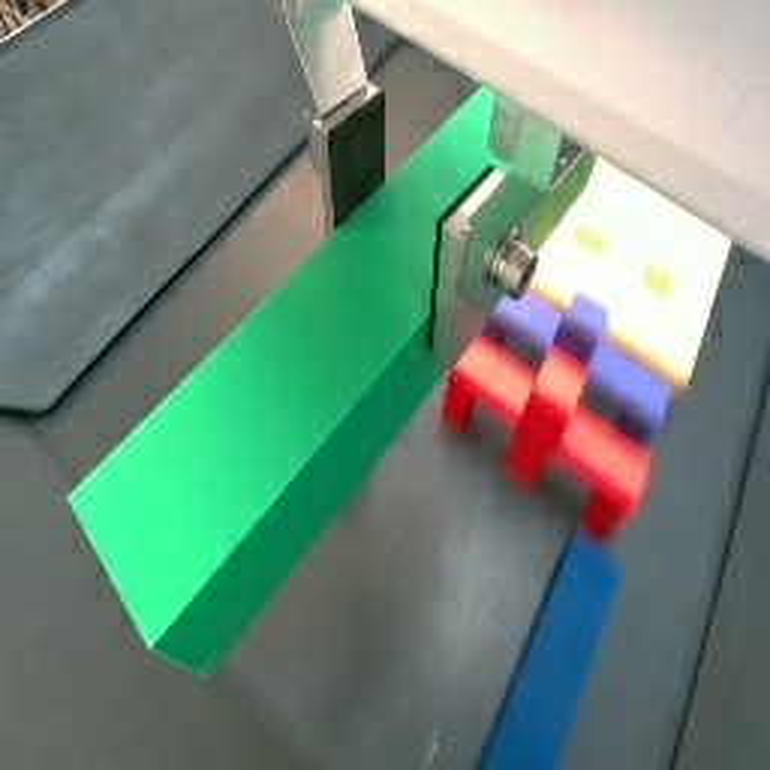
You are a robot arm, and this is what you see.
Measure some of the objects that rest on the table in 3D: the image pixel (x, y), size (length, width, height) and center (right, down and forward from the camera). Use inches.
- red plastic block: [560, 380]; [1.5, 1.2, 3.9]; [4.9, 1.0, 14.9] in

